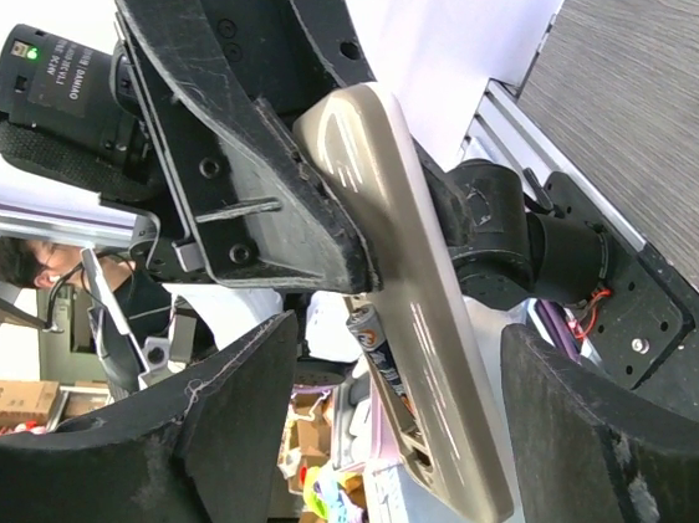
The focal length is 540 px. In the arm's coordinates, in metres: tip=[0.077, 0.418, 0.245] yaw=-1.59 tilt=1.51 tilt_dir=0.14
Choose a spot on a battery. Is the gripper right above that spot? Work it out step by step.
Battery: pixel (366, 326)
Where the gripper would land: (396, 331)
Offset right in the picture ≈ -0.005 m
Offset up in the picture ≈ 0.002 m
Picture right, in the arm's axes = (cos(yaw), sin(yaw)) = (cos(-1.59), sin(-1.59)) = (-0.019, -1.000)
Picture up, in the arm's axes = (-sin(yaw), cos(yaw)) = (1.000, -0.019)
Move = offset right · picture right + offset up · picture up = -0.005 · (-0.019, -1.000) + 0.002 · (1.000, -0.019) = (0.002, 0.005) m
New position = tip + move = (0.077, 0.418) + (0.002, 0.005) = (0.079, 0.423) m
Length of the move = √(0.002² + 0.005²) = 0.005 m
Lined up (within 0.02 m)? 0.005 < 0.02, so yes
